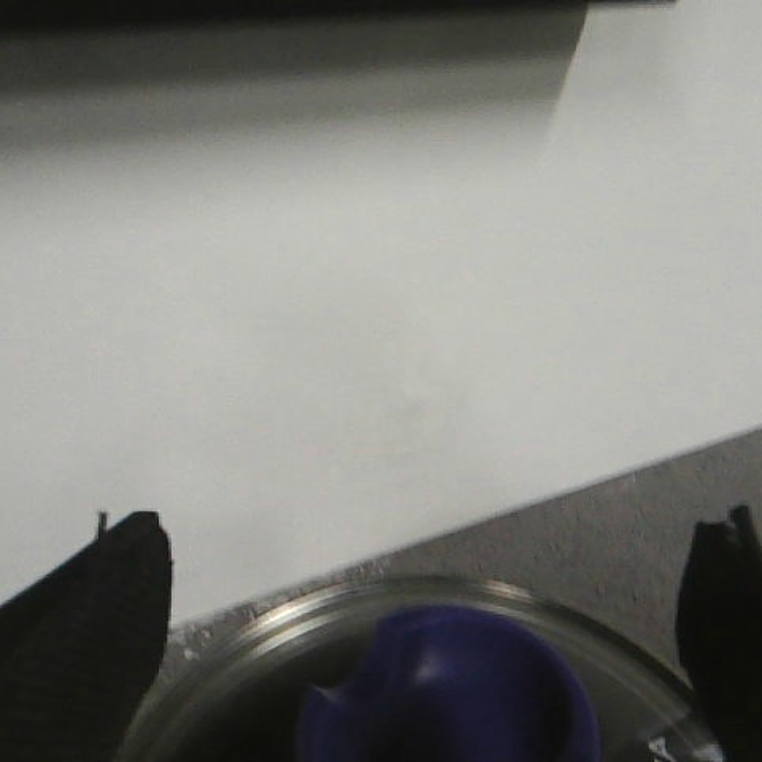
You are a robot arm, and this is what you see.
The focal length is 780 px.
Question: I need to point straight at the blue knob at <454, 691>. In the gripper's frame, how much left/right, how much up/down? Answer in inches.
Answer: right 0.2 inches and down 2.3 inches

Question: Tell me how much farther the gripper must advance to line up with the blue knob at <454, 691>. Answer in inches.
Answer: 1.5 inches

